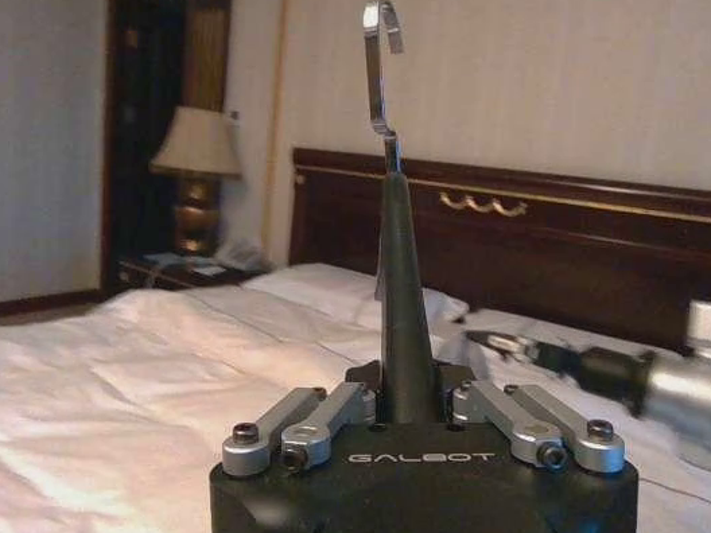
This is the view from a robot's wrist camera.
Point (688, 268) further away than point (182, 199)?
nope
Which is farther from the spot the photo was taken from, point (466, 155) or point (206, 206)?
point (206, 206)
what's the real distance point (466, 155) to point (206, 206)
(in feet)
4
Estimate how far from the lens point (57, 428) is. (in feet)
3
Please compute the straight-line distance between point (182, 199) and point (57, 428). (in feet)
6
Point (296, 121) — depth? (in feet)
9
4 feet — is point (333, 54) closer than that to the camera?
nope
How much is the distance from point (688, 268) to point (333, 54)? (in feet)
6
